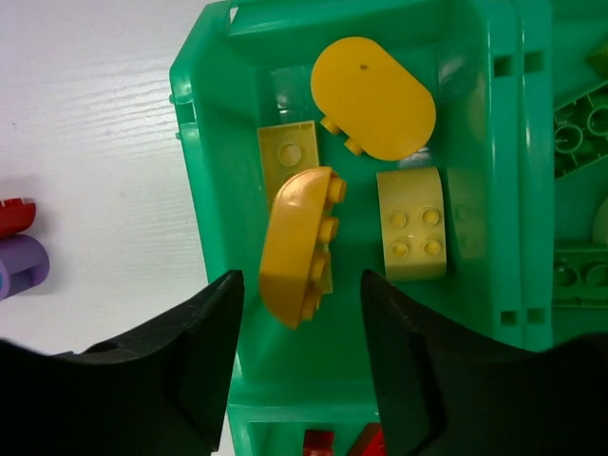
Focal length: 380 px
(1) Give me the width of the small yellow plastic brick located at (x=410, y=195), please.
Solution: about 3.1 cm
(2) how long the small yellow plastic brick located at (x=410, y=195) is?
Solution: about 5.8 cm
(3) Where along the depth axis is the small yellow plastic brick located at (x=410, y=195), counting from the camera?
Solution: about 18.8 cm
